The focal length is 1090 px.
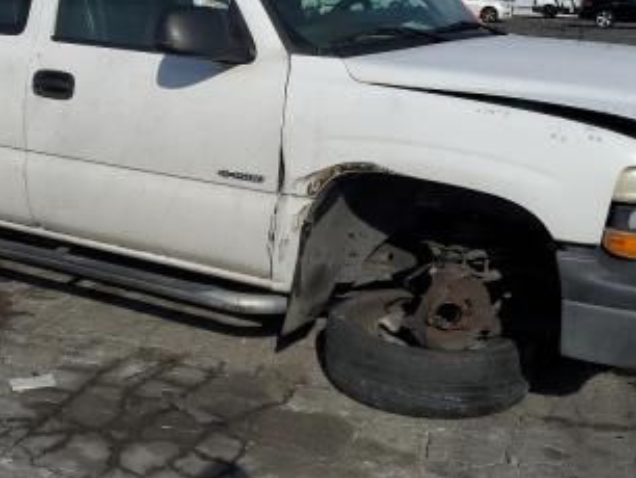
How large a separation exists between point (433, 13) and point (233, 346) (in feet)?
5.76

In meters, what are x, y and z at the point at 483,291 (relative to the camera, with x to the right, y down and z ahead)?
(0.63, 0.20, 4.28)

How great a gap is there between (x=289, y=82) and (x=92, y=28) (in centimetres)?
103

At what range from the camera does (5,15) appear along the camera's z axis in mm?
4790

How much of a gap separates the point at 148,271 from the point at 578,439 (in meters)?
1.91

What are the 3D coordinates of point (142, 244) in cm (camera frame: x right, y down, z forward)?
(-75, 2, 460)

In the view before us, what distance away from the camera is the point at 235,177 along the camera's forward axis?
425 cm

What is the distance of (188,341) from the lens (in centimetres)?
496

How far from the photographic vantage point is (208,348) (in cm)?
491

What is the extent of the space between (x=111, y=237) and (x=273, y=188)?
894mm

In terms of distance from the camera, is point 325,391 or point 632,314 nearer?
point 632,314

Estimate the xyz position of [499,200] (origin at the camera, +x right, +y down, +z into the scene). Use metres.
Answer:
(0.64, -0.14, 3.94)

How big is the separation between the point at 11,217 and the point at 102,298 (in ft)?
2.32

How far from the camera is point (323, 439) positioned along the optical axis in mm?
4125

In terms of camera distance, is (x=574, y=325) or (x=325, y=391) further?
(x=325, y=391)

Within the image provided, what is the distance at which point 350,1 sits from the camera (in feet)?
15.1

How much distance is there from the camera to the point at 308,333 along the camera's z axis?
5.13 meters

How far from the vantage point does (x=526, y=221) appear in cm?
406

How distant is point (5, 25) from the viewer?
476 cm

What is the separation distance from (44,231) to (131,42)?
101 centimetres

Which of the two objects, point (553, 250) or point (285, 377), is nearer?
point (553, 250)
